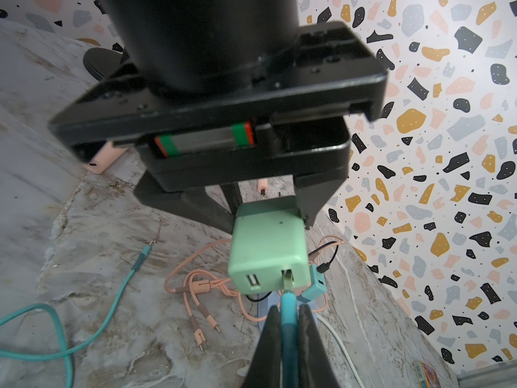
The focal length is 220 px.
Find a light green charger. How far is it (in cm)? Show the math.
Pixel: (268, 247)
Opposite edges: (259, 201), (272, 290)
Apparent size = sqrt((272 - 259)**2 + (290 - 201)**2) = 90 px
Real size ~ 4.8 cm
Distance = focal length * real size / apparent size = 220 * 4.8 / 90 = 11.7 cm
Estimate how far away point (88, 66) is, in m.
0.386
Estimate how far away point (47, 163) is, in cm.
26.1
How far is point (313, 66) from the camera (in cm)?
6.7
